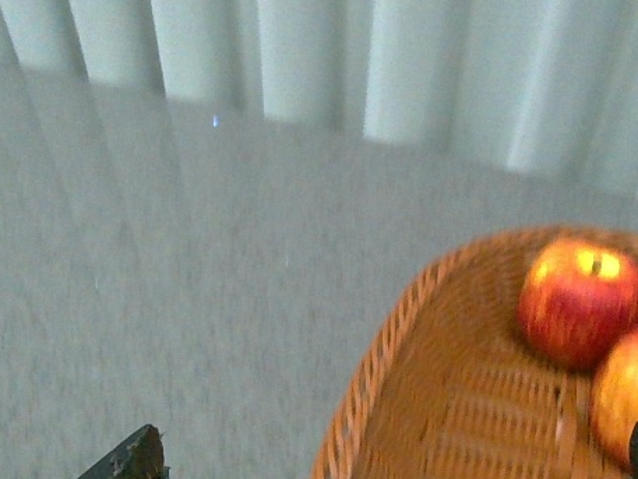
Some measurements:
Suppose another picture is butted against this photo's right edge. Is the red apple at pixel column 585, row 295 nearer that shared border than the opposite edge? Yes.
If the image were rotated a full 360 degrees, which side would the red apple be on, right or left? Right.
